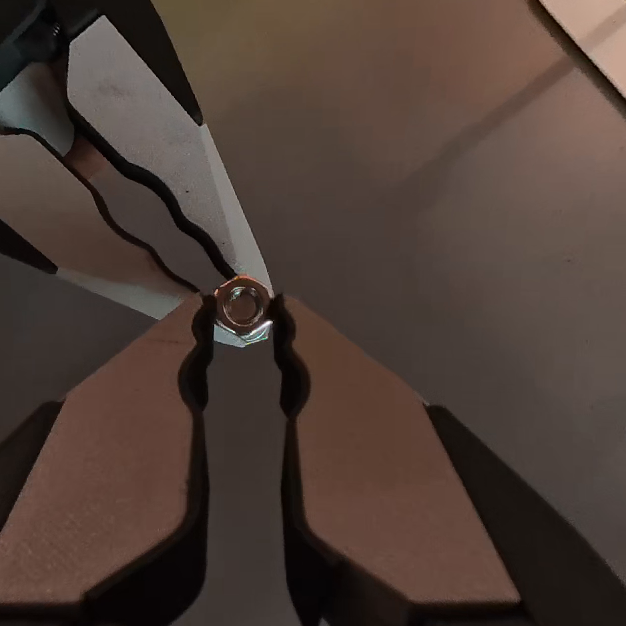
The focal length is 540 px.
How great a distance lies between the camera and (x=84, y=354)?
247 millimetres

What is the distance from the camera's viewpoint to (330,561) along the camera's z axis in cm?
6.8

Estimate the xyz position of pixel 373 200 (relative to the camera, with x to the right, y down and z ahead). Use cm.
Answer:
(2.6, -5.6, 28.2)

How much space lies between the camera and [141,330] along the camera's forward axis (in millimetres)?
254

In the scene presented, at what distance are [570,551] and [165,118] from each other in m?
0.15

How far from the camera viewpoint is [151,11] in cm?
15.8

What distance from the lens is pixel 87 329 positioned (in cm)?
25.1

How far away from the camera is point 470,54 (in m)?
0.31

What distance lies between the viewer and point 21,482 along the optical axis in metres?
0.07

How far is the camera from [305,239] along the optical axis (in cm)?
27.3

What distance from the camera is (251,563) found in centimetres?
22.8

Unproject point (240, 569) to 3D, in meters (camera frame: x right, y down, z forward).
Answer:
(-0.034, 0.113, 0.226)

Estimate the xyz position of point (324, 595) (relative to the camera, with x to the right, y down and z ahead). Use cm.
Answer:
(0.1, 3.8, 7.0)
